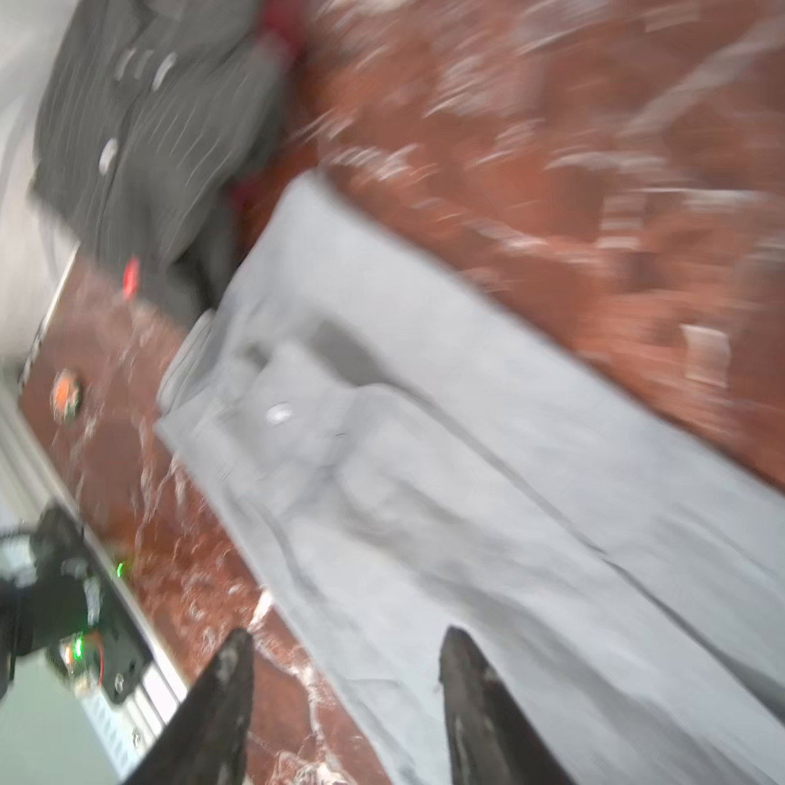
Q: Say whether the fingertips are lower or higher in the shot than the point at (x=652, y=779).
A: higher
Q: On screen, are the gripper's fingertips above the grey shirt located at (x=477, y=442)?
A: no
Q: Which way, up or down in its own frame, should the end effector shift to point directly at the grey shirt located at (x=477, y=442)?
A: down
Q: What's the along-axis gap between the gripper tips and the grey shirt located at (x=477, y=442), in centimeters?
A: 17.0 centimeters
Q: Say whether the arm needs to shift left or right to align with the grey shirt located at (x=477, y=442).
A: right
